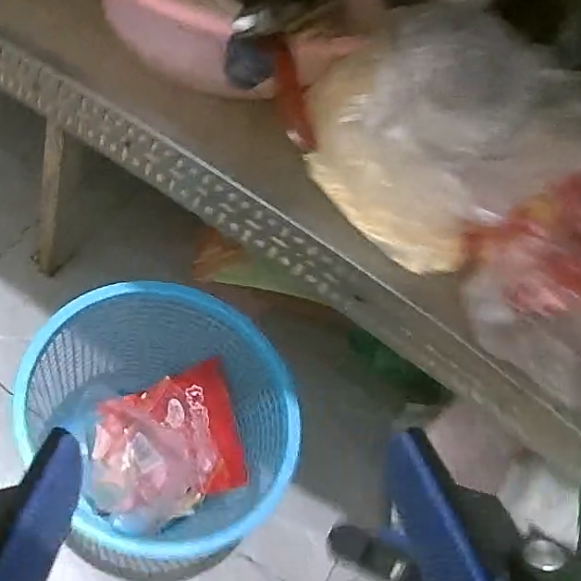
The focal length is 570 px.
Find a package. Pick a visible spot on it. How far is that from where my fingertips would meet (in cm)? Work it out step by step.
Where the fingertips would meet: pixel (227, 450), depth ≈ 13.1 cm
Package: pixel (169, 449), depth ≈ 55.7 cm
Ahead = object depth − fingertip depth = 55.7 − 13.1 = 42.6 cm
Right of the fingertips ≈ -5.8 cm
Down from the fingertips ≈ 11.3 cm
Total distance = √(ahead² + right² + down²) = √(42.6² + (-5.8)² + 11.3²) = 44.5 cm
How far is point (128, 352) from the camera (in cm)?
58.0
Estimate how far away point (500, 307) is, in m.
0.348
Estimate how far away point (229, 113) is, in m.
0.451
